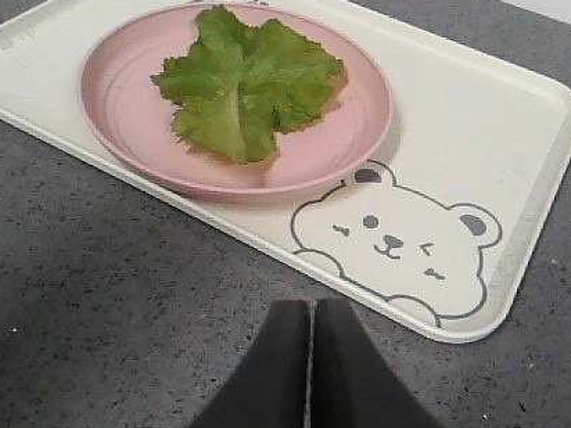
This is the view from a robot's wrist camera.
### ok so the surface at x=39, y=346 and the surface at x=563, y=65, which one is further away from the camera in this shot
the surface at x=563, y=65

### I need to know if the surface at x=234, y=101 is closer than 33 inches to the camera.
yes

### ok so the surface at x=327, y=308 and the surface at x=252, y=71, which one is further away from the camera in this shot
the surface at x=252, y=71

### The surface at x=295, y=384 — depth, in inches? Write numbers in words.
four inches

